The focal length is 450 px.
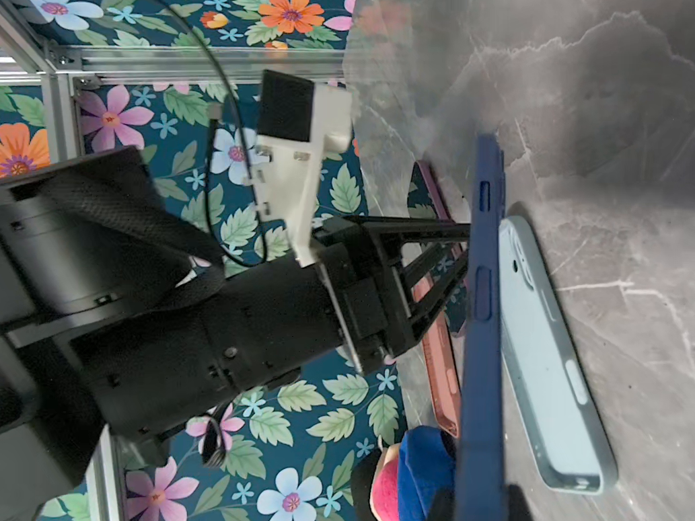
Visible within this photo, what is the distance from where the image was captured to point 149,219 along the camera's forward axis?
208mm

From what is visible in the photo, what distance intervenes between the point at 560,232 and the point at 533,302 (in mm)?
54

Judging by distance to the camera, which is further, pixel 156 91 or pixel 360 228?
pixel 156 91

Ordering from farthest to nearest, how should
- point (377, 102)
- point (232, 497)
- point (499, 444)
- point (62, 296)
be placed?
point (232, 497), point (377, 102), point (62, 296), point (499, 444)

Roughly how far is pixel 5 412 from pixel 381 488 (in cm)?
45.8

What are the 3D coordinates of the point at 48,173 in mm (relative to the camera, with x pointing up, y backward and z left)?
(30, -199, 102)

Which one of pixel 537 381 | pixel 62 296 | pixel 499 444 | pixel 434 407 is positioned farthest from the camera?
pixel 434 407

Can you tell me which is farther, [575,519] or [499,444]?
[575,519]

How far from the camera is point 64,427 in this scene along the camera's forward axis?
0.221 meters

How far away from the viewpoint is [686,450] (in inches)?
6.03

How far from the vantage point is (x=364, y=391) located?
2.491 feet

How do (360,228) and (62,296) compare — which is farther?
(360,228)

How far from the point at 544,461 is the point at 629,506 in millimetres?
76

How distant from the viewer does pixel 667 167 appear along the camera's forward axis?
0.142 meters

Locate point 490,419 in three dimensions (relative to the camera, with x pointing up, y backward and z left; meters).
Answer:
(-0.025, -0.074, -0.024)

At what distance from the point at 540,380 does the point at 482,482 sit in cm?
22.2

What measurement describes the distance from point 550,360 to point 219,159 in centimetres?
65.0

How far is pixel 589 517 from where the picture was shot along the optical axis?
23.2 centimetres

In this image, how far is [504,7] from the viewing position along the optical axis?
24.1cm

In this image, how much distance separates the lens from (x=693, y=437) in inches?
5.84

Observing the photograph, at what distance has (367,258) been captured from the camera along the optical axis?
234 millimetres

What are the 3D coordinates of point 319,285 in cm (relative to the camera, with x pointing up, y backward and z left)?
(-1.1, -23.7, 1.0)

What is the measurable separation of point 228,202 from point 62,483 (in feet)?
1.947
